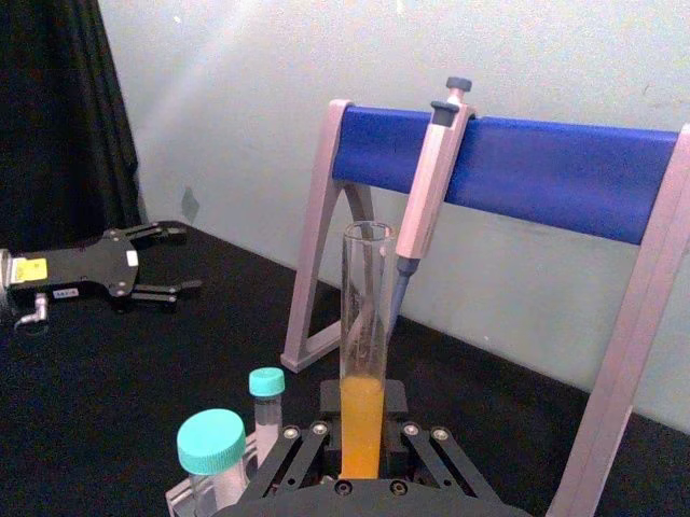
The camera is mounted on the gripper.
- From the camera, how far is the point at x=277, y=317?
- Roughly 55.3 cm.
- How far is the test tube at x=367, y=312 from me, looking through this camera?
- Depth: 12.5 cm.
